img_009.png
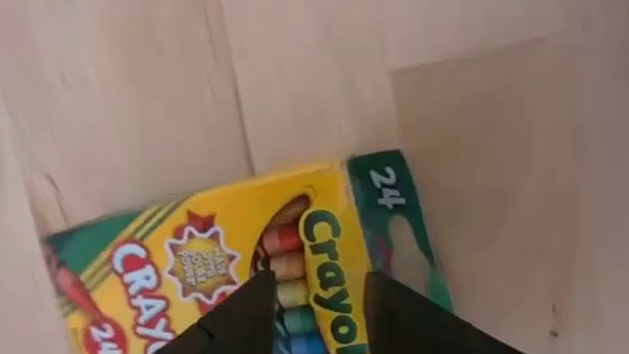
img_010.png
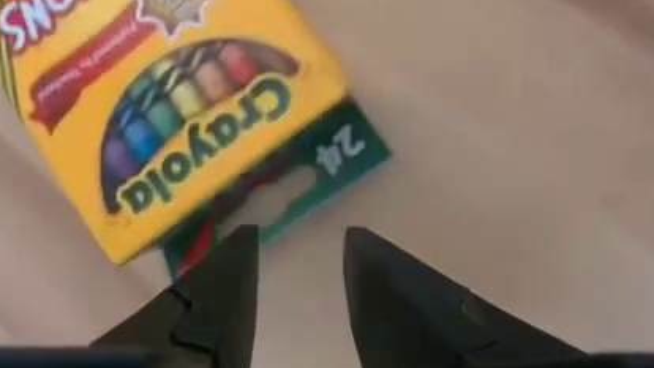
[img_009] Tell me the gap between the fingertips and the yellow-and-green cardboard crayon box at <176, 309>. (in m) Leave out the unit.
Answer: 0.044
